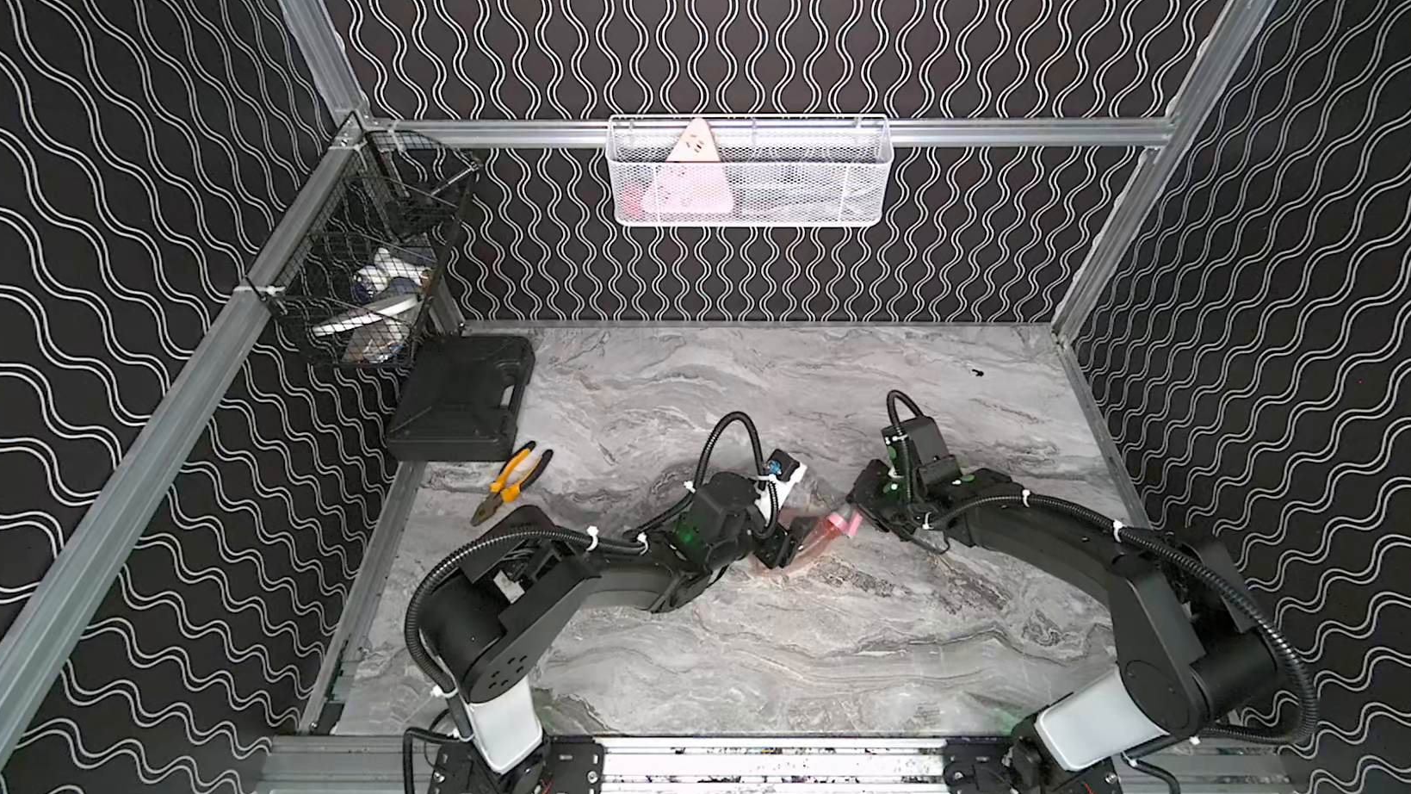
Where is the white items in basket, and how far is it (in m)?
(389, 288), 0.881 m
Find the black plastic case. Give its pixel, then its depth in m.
(462, 395), 1.058 m
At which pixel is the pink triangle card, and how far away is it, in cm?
(690, 178), 91.6 cm
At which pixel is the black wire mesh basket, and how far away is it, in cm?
(356, 286), 85.9 cm
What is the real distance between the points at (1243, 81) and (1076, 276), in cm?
38.7
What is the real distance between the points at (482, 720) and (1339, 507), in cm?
89.8
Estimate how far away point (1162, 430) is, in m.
0.98
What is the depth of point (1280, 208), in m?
0.77
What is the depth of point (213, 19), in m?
0.69
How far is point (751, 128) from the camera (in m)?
0.93
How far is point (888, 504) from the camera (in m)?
0.81
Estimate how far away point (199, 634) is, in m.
0.67
